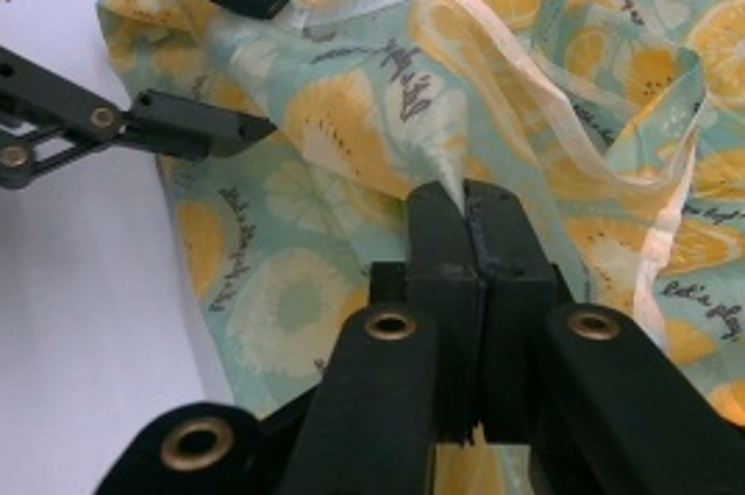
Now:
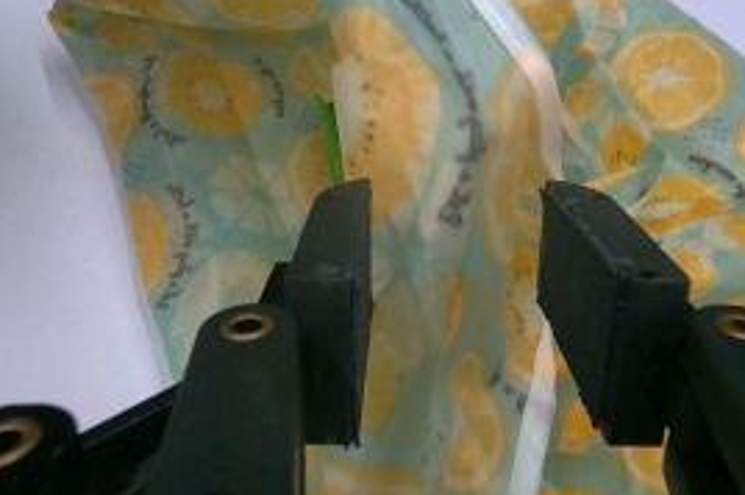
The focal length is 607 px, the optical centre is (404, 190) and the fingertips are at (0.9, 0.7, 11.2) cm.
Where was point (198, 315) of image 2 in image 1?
[258, 314]
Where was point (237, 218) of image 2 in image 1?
[294, 218]
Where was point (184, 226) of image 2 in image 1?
[240, 229]
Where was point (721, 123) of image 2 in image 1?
out of view
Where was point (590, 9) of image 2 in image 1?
out of view
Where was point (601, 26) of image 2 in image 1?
out of view
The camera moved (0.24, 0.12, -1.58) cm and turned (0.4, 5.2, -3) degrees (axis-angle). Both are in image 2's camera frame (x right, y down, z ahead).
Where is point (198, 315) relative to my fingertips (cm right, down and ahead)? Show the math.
Same point in image 1: (258, 314)
Lens distortion: small
With the camera's turn undone = (258, 314) rotated by (-0.4, -5.2, 3) degrees = (191, 312)
Disparity in x = 191 - 198 = -7 px, too small to triangulate
Depth by eye ~ 21.0 cm
Right of the camera = (x - centre x) * depth / focal length = (198 - 404) * 21.0 / 607 = -7.1 cm
Down from the camera = (y - centre y) * depth / focal length = (315 - 190) * 21.0 / 607 = 4.3 cm
From the fingertips = (right, down, depth) - fingertips = (-7.1, 4.3, 21.0) - (0.9, 0.7, 11.2) = (-8.0, 3.6, 9.8) cm
Would closing now pinch that exact spot? no
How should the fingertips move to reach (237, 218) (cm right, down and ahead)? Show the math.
Same point in image 1: (294, 218)
Lens distortion: small
With the camera's turn undone = (294, 218) rotated by (-0.4, -5.2, 3) degrees = (234, 216)
Disparity in x = 234 - 237 = -3 px, too small to triangulate
Depth by eye ~ 23.2 cm
Right of the camera = (x - centre x) * depth / focal length = (237 - 404) * 23.2 / 607 = -6.4 cm
Down from the camera = (y - centre y) * depth / focal length = (218 - 190) * 23.2 / 607 = 1.1 cm
From the fingertips = (right, down, depth) - fingertips = (-6.4, 1.1, 23.2) - (0.9, 0.7, 11.2) = (-7.3, 0.4, 12.0) cm
Would closing now pinch that exact spot? no
